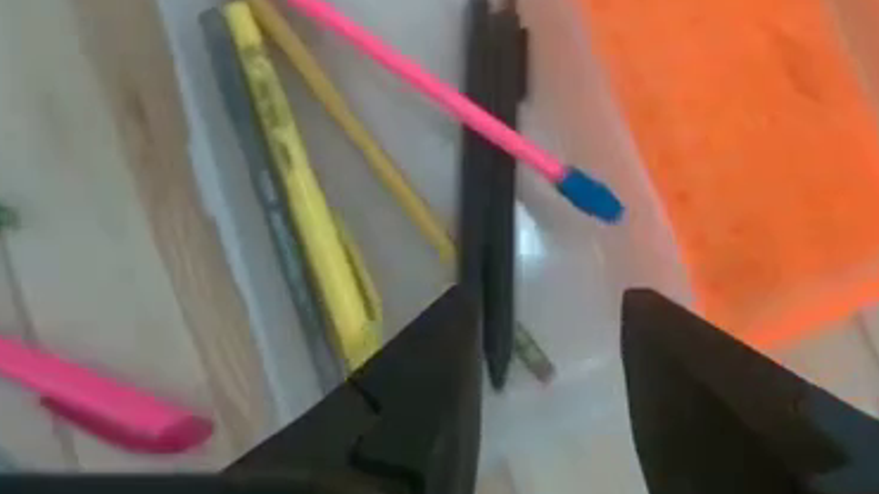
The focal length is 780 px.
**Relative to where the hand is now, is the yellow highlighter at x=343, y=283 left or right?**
left

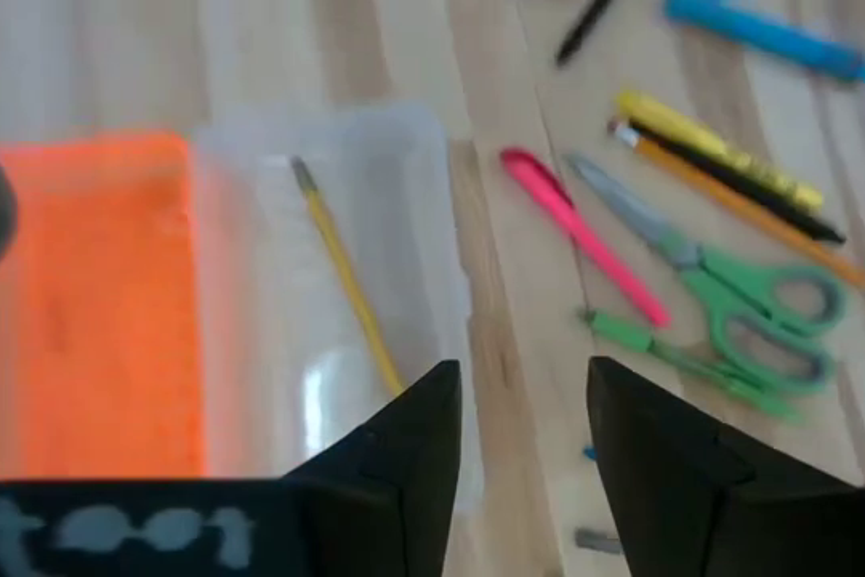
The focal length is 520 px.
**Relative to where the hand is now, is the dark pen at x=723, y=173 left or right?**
right

